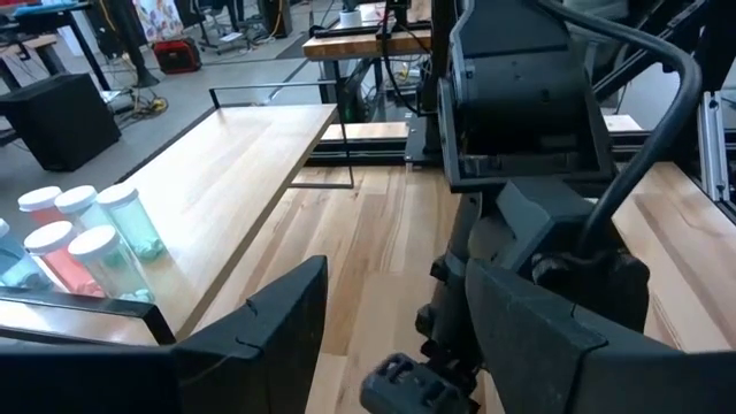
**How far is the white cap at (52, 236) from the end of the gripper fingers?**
244 millimeters

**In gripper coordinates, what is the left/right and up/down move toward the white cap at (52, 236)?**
211 millimeters left, then 40 millimeters down

